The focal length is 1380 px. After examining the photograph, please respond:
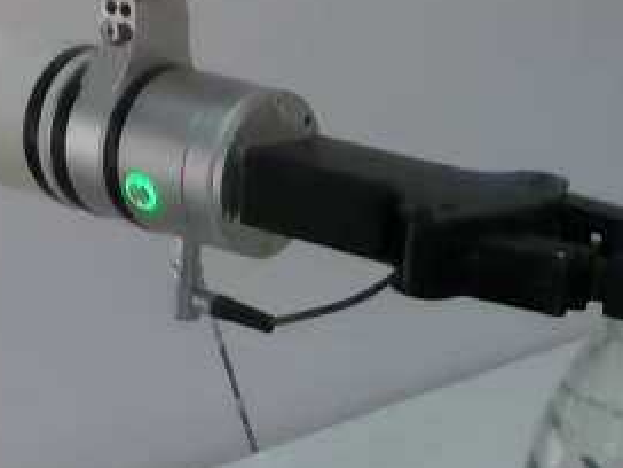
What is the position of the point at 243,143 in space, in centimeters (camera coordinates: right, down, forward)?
(-2.0, -2.7, 42.9)

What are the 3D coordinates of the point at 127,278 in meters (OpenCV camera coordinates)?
(-0.110, 0.028, 0.861)

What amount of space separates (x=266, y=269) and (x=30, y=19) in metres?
0.197

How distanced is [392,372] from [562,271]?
0.537m

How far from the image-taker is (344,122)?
87.7 cm

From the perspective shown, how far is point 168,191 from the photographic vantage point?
0.438 meters

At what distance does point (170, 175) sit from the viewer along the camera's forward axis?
0.436 m

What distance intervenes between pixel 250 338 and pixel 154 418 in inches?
3.03

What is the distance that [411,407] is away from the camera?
883 millimetres

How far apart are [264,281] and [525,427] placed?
200 mm

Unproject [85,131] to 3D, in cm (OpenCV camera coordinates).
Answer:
(-6.9, -3.1, 45.1)

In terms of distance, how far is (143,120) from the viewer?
0.443 meters

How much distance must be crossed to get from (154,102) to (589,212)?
0.458 ft

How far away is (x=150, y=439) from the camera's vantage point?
2.874 feet

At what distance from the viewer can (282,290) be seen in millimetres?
886

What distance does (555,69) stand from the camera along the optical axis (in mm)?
900

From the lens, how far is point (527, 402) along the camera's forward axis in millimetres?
826

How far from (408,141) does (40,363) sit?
26.3 centimetres
